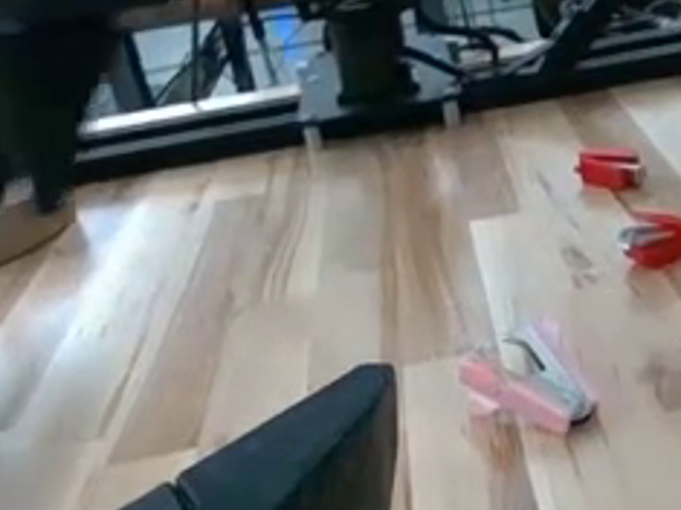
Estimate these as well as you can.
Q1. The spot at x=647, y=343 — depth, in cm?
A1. 40.4 cm.

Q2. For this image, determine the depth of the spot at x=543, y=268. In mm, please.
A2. 494 mm.

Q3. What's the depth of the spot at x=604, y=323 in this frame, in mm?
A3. 428 mm.

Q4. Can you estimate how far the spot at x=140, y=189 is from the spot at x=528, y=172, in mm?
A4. 300 mm.

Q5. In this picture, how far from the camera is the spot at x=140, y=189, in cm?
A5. 75.0 cm.

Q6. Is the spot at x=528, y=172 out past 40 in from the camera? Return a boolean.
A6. False

